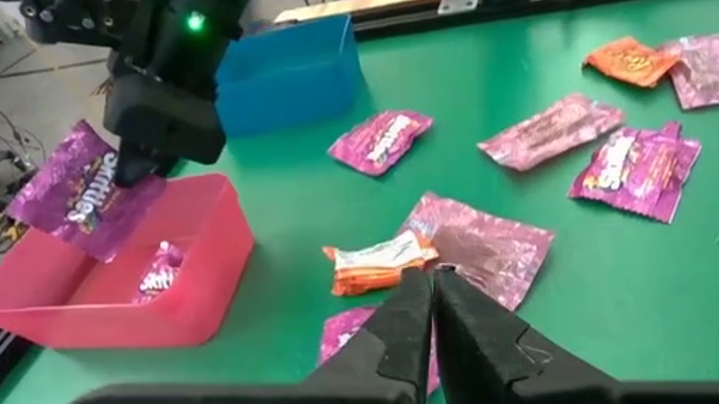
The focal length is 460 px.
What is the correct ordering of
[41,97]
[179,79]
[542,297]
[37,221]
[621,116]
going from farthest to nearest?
[41,97] > [621,116] > [37,221] > [179,79] > [542,297]

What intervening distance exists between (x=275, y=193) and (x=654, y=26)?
0.42 meters

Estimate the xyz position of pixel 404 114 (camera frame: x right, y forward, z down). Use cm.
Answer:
(4.5, 44.9, -8.6)

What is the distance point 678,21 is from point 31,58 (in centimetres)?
550.1

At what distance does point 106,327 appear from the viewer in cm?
32.5

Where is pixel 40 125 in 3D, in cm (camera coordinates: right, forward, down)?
(-220.4, 328.4, -52.4)

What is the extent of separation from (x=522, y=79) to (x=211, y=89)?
0.983 ft

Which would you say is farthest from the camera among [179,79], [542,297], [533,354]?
[179,79]

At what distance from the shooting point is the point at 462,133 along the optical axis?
1.376 ft

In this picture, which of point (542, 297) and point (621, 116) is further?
point (621, 116)

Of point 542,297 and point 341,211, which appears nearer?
point 542,297

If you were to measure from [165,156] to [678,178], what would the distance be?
1.189 ft

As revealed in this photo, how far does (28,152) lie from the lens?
2.97m

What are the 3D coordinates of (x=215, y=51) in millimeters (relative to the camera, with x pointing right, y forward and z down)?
(-93, 306, -99)

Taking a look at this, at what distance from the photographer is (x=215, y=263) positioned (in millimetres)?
340

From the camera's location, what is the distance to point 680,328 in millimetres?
237

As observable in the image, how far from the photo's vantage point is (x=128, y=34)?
28.2 cm

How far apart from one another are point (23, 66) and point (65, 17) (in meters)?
5.26

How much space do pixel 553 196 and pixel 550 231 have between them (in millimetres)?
43

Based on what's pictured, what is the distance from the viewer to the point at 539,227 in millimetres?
316

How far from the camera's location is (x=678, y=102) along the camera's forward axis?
359 mm

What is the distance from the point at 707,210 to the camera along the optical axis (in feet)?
0.92
